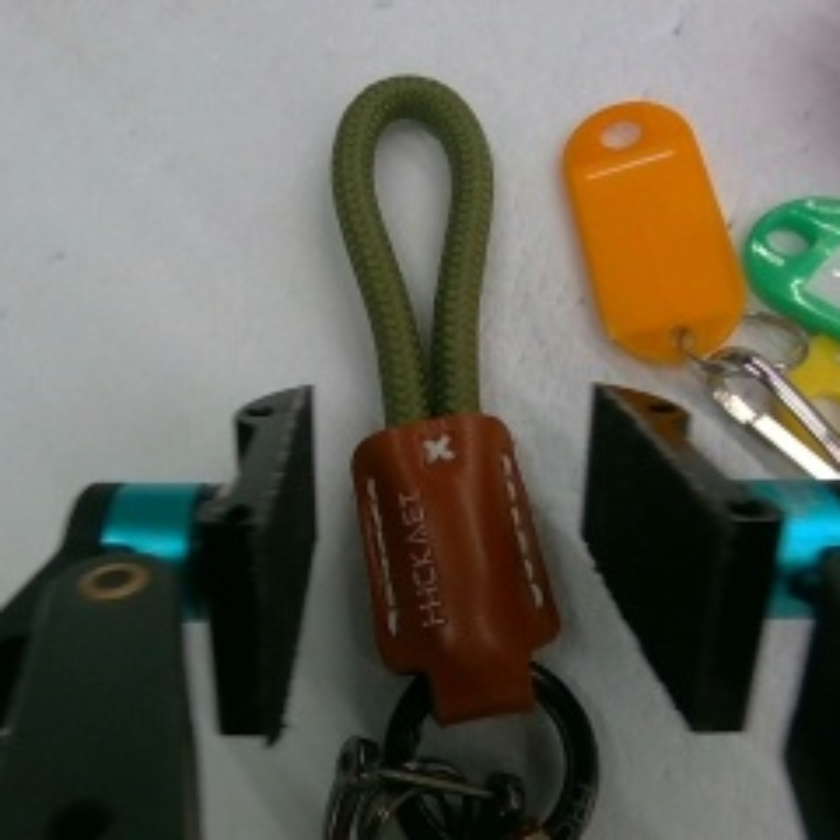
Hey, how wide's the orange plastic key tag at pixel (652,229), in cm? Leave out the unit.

2.2

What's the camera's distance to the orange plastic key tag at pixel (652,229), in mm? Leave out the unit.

120

